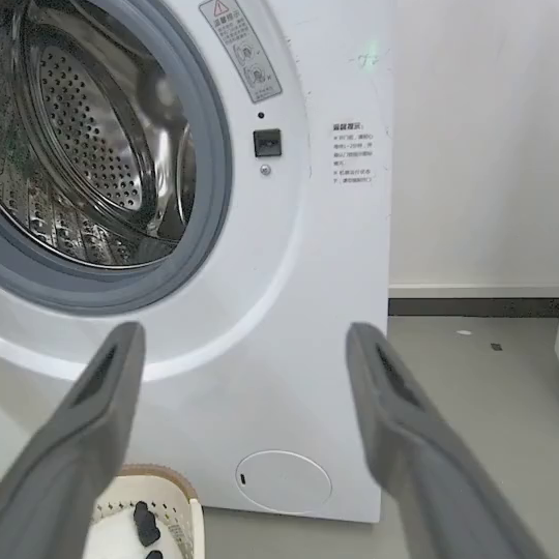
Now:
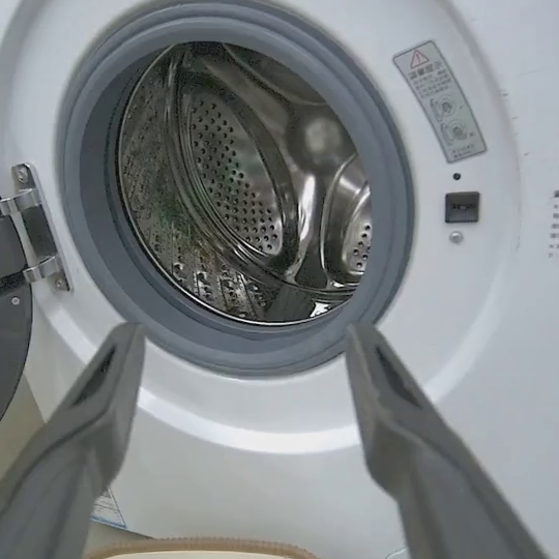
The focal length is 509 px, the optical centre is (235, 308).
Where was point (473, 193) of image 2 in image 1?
[275, 130]
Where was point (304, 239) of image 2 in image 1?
[164, 195]
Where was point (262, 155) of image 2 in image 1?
[115, 111]
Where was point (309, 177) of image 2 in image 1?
[162, 133]
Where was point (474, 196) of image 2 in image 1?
[276, 132]
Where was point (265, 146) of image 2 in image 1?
[117, 101]
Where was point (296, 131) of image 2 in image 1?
[146, 87]
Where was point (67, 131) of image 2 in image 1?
out of view
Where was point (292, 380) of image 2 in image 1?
[143, 312]
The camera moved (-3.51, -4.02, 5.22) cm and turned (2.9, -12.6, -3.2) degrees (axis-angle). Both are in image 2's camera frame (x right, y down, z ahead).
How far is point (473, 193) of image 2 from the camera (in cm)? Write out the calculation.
In image 1: (275, 130)
Lens distortion: small
Without the rotation = (275, 130) rotated by (-2.9, 12.6, 3.2) degrees = (399, 157)
Parallax in x = 399 - 473 = -74 px
Pixels from centre = 399 - 235 = 164 px
Depth = (focal length * move right - pixels from centre * move ahead) / parallax = (509 * (-3.51) - 164 * 5.22) / (-74) = (-1786.59 - 856.08) / (-74) = -2642.67 / (-74) = 35.7 cm
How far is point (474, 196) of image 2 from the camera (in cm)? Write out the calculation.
In image 1: (276, 132)
Lens distortion: small
Without the rotation = (276, 132) rotated by (-2.9, 12.6, 3.2) degrees = (400, 159)
Parallax in x = 400 - 474 = -74 px
Pixels from centre = 400 - 235 = 165 px
Depth = (focal length * move right - pixels from centre * move ahead) / parallax = (509 * (-3.51) - 165 * 5.22) / (-74) = (-1786.59 - 861.3) / (-74) = -2647.89 / (-74) = 35.8 cm
